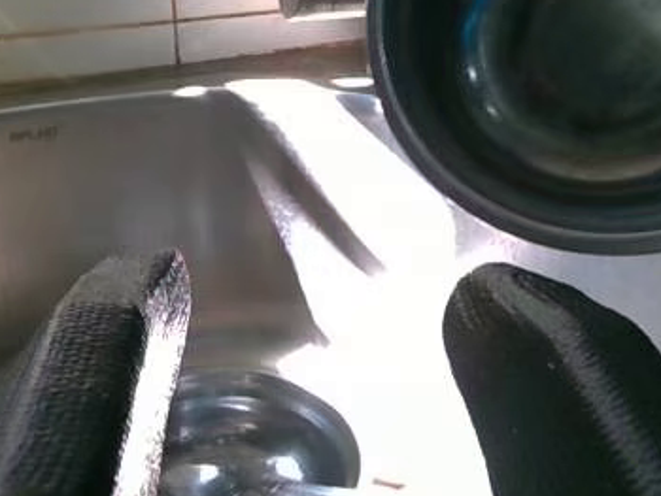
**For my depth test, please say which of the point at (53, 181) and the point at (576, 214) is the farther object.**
point at (53, 181)

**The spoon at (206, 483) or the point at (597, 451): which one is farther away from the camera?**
spoon at (206, 483)

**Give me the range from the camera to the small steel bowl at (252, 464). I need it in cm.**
46.1

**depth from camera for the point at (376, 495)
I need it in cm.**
41.9

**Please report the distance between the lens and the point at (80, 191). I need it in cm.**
49.3

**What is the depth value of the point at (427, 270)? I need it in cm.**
49.1

